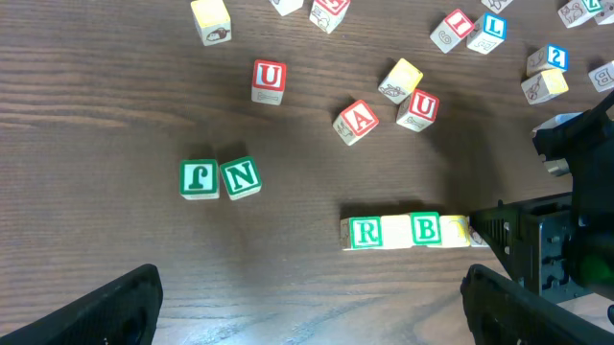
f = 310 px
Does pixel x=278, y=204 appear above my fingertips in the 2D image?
yes
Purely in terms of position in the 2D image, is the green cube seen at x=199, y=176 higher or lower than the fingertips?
higher
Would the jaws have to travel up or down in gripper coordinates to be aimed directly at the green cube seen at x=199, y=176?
down
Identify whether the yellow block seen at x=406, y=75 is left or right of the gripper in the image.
right
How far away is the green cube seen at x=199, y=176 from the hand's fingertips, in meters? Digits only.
0.193
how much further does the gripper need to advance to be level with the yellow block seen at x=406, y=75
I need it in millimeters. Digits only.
263
